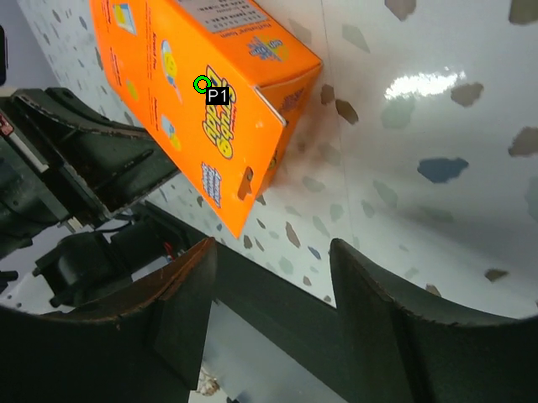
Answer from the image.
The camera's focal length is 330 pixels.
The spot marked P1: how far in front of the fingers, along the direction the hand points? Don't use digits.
Five centimetres.
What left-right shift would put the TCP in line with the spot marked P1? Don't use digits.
Left: three centimetres.
